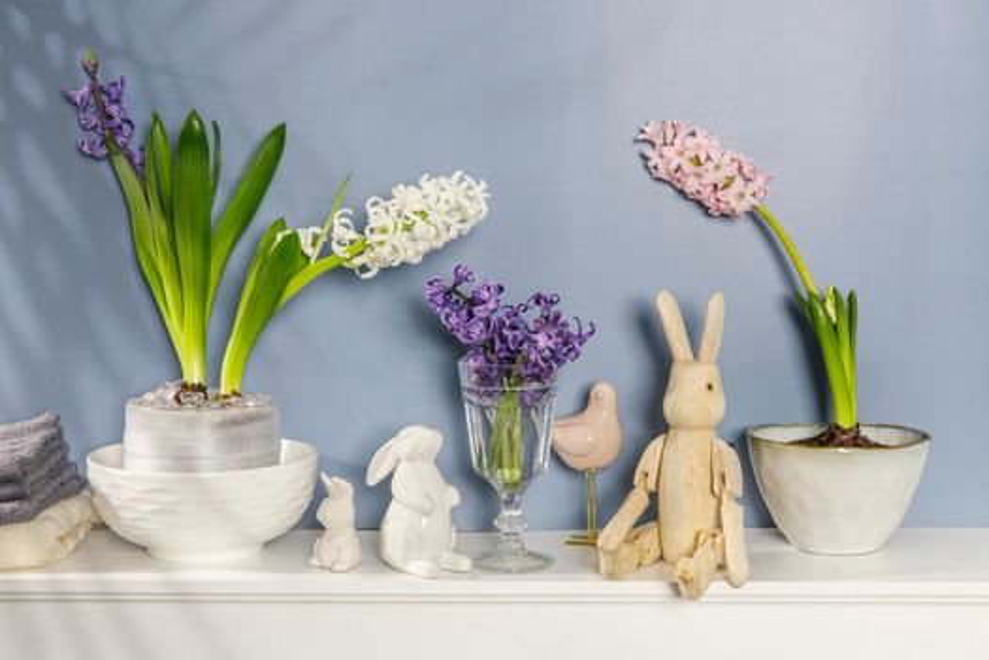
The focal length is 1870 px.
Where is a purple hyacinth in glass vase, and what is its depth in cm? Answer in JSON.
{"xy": [505, 391], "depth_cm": 142.6}
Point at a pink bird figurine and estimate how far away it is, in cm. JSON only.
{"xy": [590, 445], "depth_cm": 148.7}
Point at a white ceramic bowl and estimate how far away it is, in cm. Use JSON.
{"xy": [204, 504], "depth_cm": 141.1}
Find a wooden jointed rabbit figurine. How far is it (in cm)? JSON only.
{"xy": [684, 476], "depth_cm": 142.6}
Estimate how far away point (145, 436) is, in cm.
143.4
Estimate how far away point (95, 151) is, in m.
1.526
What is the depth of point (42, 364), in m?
1.551
